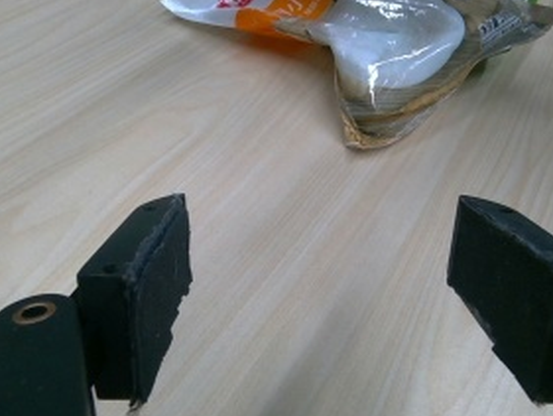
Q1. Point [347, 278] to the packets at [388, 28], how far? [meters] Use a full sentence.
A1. The vector from point [347, 278] to the packets at [388, 28] has a length of 0.147 m.

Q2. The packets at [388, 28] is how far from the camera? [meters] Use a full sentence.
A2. The camera sees the packets at [388, 28] at a depth of 0.239 m.

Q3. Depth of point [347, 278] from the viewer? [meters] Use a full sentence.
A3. The camera is separated from point [347, 278] by 0.183 m.

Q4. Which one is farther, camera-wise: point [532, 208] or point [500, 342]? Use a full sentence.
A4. Ranking point [532, 208] and point [500, 342] by depth, the farther comes out as point [532, 208].

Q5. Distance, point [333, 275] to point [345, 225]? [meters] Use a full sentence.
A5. In the real scene, point [333, 275] and point [345, 225] are separated by 0.027 m, point to point.

